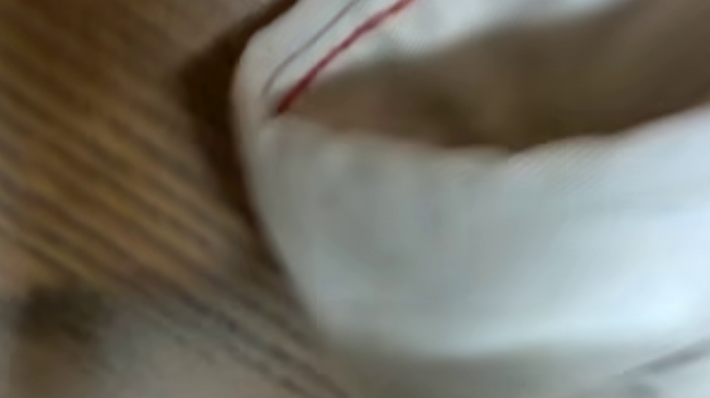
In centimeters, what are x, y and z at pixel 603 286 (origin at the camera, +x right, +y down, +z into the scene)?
(3.1, 1.1, 10.4)

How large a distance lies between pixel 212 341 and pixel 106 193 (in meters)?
0.024

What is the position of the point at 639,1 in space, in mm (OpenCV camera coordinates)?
(33, -23, 99)

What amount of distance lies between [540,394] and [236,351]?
0.140 feet

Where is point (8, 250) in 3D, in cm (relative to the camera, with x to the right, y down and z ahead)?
(-4.3, 0.6, 9.3)

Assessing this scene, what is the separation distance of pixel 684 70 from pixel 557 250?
0.086 ft

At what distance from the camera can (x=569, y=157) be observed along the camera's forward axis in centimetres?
9.7

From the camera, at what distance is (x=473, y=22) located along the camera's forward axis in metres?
0.096

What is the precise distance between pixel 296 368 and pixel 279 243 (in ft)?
0.061

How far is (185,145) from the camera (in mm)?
93

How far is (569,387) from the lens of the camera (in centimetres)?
11.1

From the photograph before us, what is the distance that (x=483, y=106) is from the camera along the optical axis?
99 mm

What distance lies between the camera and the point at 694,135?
10.0 centimetres

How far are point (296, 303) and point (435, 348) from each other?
0.019 meters

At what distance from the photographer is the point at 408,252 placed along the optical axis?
9.9 centimetres

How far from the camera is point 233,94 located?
3.65 inches

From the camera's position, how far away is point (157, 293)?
98 mm

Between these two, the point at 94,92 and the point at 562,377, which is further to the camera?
the point at 562,377
